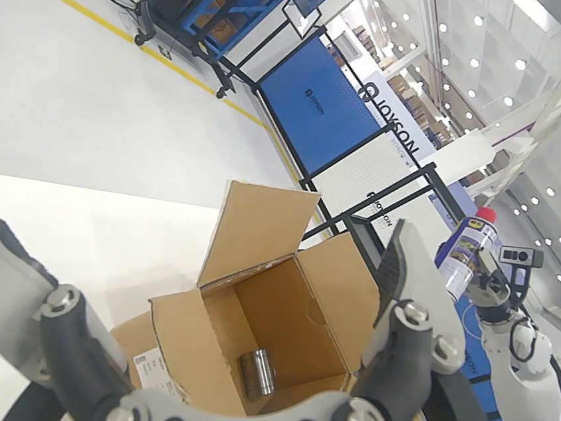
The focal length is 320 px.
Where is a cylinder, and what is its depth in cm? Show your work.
Pixel: (258, 372)
Edges: (253, 350), (262, 398)
Size in the image = sqrt((262 - 253)**2 + (398 - 350)**2) = 49 px
True size ~ 7.8 cm
Depth = focal length * true size / size in the image = 320 * 7.8 / 49 = 50.9 cm
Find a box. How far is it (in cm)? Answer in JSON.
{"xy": [313, 279], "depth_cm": 58.6}
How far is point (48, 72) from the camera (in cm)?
152.1
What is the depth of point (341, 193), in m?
3.36
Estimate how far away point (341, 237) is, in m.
0.61
